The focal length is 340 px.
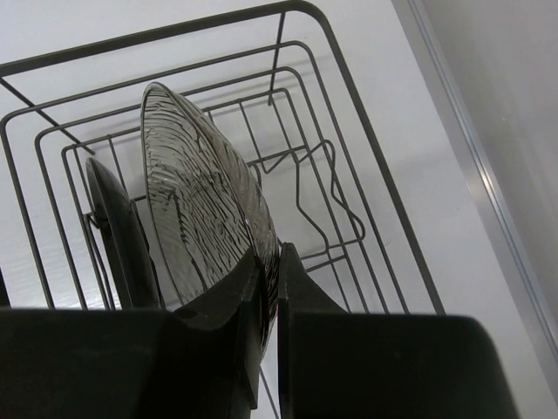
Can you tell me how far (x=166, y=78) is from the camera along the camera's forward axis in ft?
1.104

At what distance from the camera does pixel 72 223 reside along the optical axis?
30.5cm

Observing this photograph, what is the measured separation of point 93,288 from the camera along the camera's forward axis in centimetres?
30.0

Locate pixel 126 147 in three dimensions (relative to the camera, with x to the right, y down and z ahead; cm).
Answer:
(-15.1, -5.7, 32.1)

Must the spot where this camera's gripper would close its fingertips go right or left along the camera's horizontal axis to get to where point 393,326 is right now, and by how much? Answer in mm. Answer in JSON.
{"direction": "right", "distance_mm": 16}

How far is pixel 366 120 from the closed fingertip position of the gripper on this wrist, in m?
0.140

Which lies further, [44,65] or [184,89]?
[184,89]

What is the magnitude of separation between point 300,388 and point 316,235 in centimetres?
30.5

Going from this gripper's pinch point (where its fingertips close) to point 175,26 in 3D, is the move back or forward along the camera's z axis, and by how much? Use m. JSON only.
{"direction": "forward", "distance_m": 0.079}

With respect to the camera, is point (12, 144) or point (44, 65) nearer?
point (44, 65)

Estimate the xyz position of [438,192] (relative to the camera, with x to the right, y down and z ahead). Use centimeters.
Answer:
(15.9, -1.5, 35.9)

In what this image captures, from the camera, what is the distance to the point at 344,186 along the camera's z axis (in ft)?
1.131

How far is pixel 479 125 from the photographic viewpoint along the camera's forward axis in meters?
0.399

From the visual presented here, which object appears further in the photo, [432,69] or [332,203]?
[432,69]

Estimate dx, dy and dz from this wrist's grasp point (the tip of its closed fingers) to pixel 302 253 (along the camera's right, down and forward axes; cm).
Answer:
(2.1, 2.5, 18.0)

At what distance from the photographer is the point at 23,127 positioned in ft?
1.021

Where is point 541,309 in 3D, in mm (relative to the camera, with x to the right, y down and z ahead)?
(274, 110, 364)

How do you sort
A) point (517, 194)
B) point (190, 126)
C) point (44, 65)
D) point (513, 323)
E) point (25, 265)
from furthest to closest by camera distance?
point (517, 194)
point (513, 323)
point (25, 265)
point (44, 65)
point (190, 126)

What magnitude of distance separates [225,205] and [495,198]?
344mm

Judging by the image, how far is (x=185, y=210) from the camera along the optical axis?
0.180 meters

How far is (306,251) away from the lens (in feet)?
1.081

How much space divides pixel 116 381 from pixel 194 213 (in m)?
0.149

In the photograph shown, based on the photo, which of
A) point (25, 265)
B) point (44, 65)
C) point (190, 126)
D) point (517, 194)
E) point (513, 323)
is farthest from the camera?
point (517, 194)

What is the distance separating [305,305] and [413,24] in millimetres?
421

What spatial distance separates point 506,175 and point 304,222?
0.815ft

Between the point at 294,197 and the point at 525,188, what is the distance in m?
0.263

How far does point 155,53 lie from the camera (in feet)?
1.111
